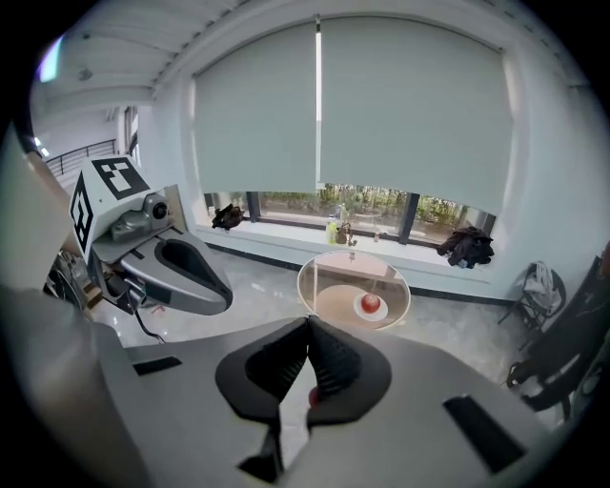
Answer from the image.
In this picture, how far from the camera is the plate @ (373, 315) (centimeters)? Round it. (Use NOT_FOUND if it's out of view.)
55 cm
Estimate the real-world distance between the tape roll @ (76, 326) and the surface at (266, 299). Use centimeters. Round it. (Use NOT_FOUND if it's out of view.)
NOT_FOUND
the depth at the surface at (415, 261) (centimeters)? Round it.
107 cm
How far into the scene is the surface at (261, 321), counting from the camera (centimeters)? Round it.
104 cm
